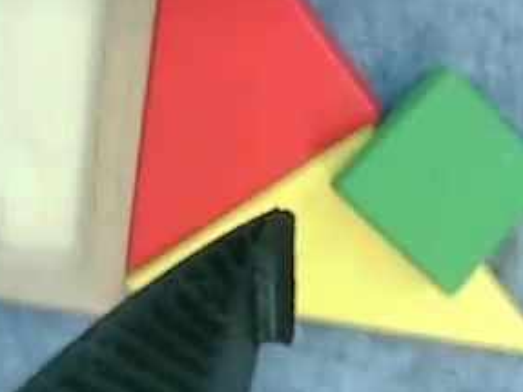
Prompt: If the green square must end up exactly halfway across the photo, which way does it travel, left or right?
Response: left

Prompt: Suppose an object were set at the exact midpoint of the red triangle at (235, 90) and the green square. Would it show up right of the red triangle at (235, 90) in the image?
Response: yes

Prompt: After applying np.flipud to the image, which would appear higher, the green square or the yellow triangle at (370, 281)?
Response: the yellow triangle

